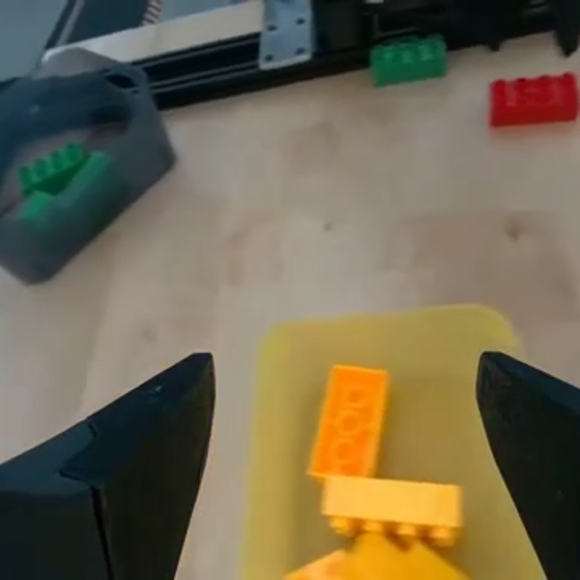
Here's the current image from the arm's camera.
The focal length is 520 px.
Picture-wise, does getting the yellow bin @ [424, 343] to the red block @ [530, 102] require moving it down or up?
up
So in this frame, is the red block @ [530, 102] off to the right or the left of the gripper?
right
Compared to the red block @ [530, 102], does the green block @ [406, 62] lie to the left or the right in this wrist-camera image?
left
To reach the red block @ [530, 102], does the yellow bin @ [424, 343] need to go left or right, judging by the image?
right
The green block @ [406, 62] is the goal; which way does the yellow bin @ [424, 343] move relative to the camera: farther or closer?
farther
